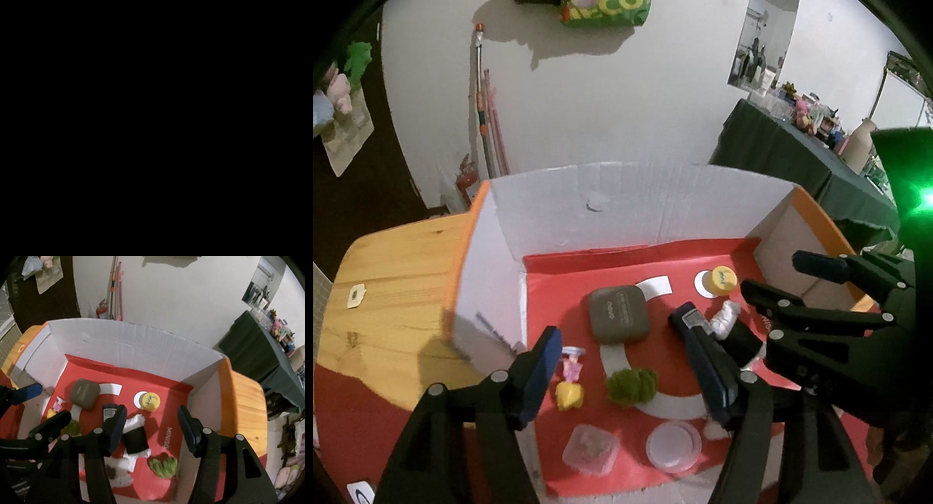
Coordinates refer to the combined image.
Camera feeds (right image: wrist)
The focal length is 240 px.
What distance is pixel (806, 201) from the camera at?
Roughly 17.0 centimeters.
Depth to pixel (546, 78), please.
Close to 73.6 centimeters.
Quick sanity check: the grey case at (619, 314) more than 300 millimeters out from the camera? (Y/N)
N.
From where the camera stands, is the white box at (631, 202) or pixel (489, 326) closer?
It looks like pixel (489, 326) is nearer.
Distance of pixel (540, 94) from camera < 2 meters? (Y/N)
Y.
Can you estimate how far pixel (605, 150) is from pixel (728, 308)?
Roughly 110.1 centimeters.
